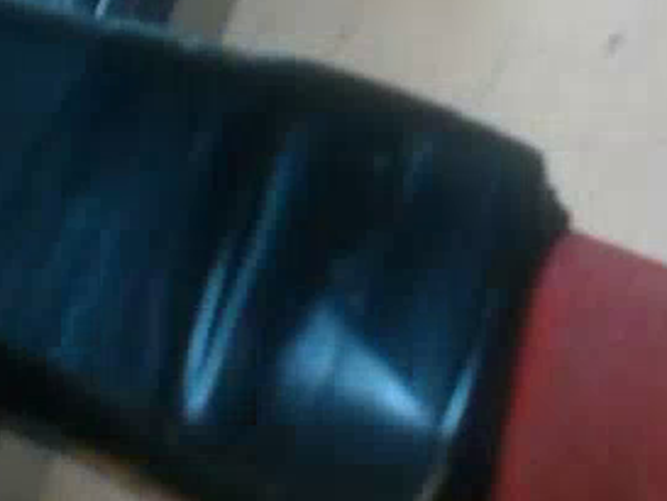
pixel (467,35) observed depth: 292 millimeters
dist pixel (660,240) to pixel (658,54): 38 millimeters
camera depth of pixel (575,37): 293 millimeters
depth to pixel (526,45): 292 millimeters
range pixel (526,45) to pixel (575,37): 10 millimeters
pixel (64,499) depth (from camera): 267 millimeters
